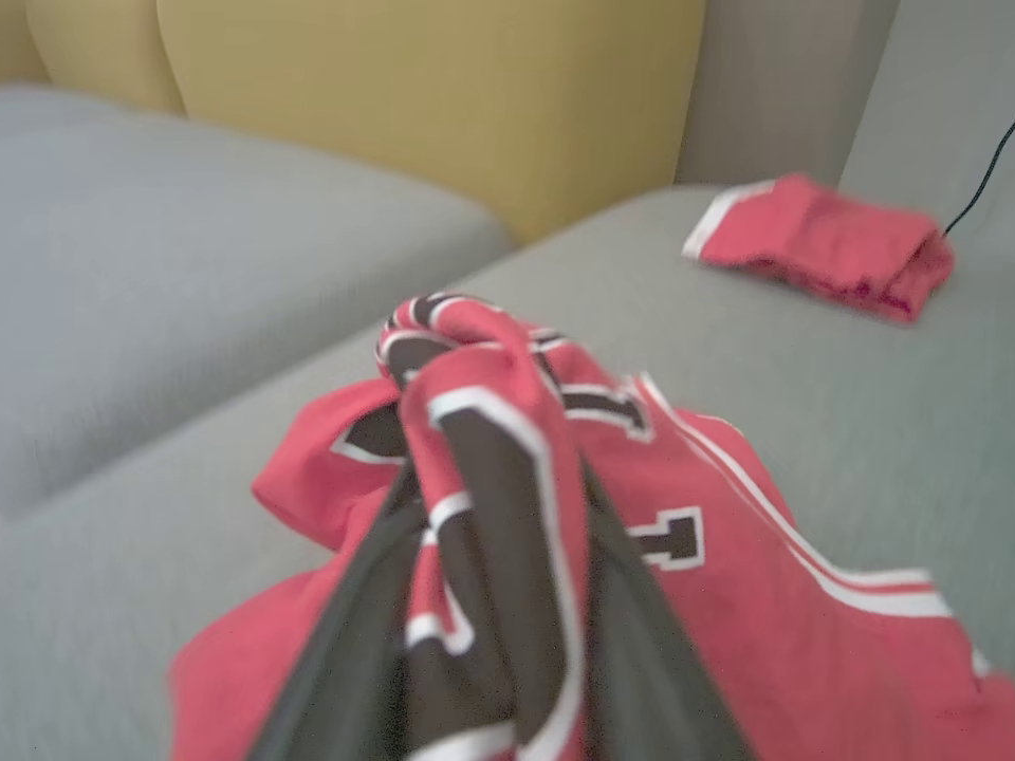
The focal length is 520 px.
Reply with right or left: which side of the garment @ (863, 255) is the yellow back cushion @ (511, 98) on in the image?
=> left
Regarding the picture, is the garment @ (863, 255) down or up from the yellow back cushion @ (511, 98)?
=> down
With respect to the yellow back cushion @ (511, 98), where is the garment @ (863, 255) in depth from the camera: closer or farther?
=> closer
